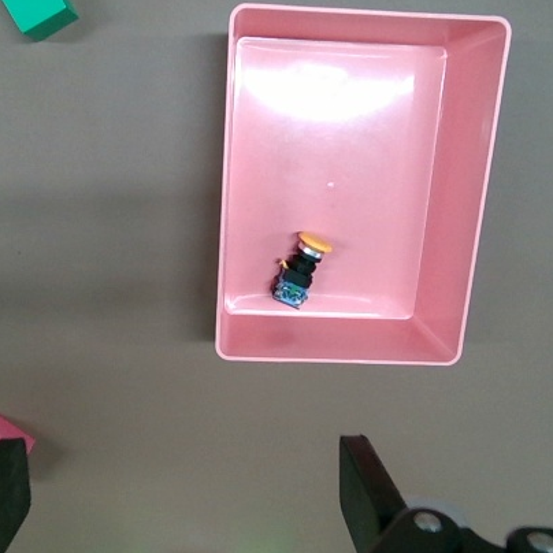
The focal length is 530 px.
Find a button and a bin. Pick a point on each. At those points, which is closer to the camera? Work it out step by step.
Button: at (301, 268), depth ~ 57.0 cm
Bin: at (477, 193), depth ~ 49.3 cm
Compare the depths: 49.3 < 57.0
Answer: bin
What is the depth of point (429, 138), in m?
0.56
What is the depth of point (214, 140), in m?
0.56
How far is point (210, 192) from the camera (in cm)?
57.4
